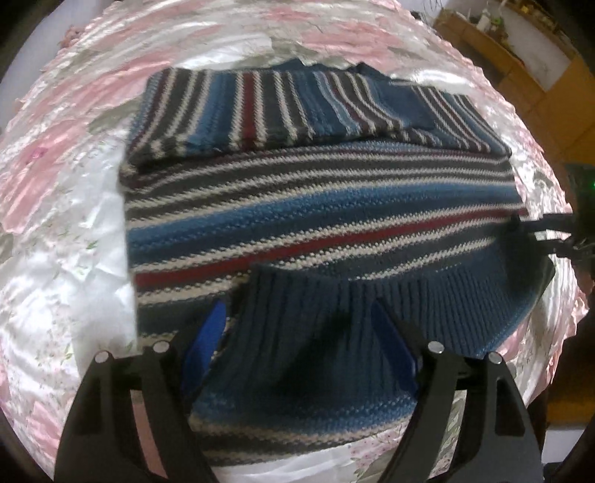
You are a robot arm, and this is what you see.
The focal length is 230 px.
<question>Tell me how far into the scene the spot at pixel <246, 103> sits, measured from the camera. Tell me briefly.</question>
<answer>Looking through the camera, the spot at pixel <246, 103> is about 210 mm away.</answer>
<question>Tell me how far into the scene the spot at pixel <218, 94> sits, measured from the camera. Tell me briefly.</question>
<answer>Looking through the camera, the spot at pixel <218, 94> is about 207 mm away.</answer>
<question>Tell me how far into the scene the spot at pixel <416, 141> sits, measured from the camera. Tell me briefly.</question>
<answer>Looking through the camera, the spot at pixel <416, 141> is about 241 mm away.</answer>
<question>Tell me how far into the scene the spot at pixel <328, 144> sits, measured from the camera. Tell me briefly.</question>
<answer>Looking through the camera, the spot at pixel <328, 144> is about 209 mm away.</answer>
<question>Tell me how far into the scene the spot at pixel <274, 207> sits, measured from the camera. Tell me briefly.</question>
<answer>Looking through the camera, the spot at pixel <274, 207> is about 167 mm away.</answer>
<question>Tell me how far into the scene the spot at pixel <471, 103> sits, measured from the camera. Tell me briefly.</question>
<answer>Looking through the camera, the spot at pixel <471, 103> is about 296 mm away.</answer>
